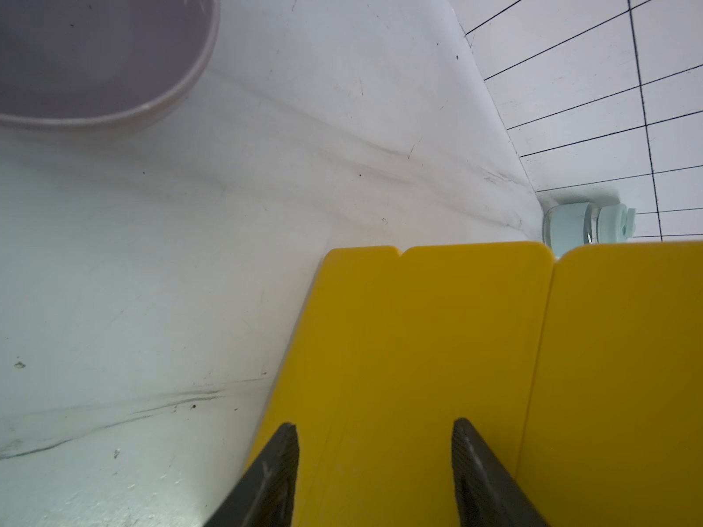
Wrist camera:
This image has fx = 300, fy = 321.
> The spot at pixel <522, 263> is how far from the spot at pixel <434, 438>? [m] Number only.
0.071
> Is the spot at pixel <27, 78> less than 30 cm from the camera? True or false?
True
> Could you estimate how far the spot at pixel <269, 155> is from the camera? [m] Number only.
0.194
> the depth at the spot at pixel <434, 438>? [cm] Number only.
10.7
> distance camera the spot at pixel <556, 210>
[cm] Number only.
46.6
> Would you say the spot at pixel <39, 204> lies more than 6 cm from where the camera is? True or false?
True
